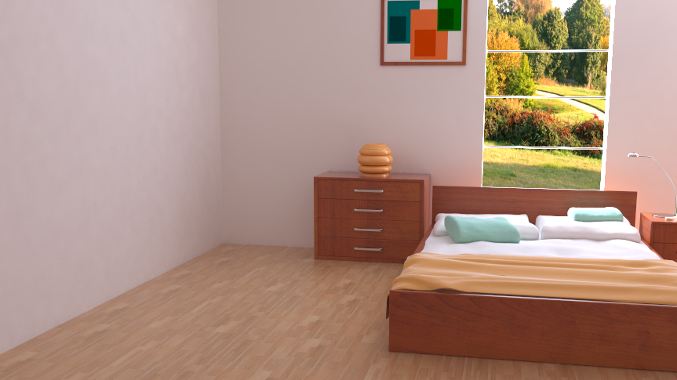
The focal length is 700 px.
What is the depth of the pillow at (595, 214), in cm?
469.2
